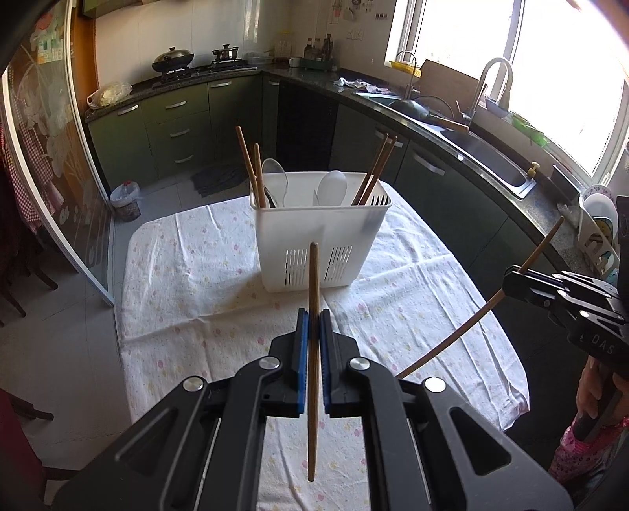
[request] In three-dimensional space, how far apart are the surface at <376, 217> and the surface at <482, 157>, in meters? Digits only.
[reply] 0.958
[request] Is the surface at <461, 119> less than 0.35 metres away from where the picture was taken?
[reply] No.
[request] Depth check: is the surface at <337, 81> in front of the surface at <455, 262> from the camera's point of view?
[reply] No.
